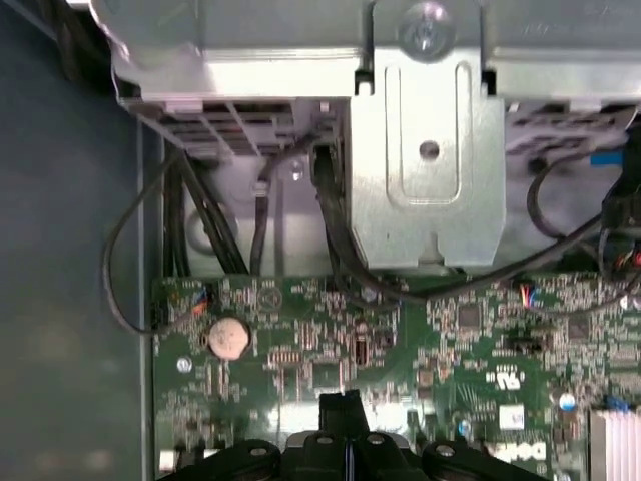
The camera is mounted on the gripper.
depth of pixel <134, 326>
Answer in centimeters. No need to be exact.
About 17 cm.
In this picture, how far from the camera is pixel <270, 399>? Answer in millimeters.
Maybe 203 mm.
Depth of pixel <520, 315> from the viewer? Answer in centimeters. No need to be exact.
About 21 cm from the camera.
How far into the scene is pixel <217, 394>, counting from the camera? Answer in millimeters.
Around 203 mm.
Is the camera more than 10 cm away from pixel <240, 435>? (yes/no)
Yes.
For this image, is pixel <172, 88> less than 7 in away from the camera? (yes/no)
Yes.
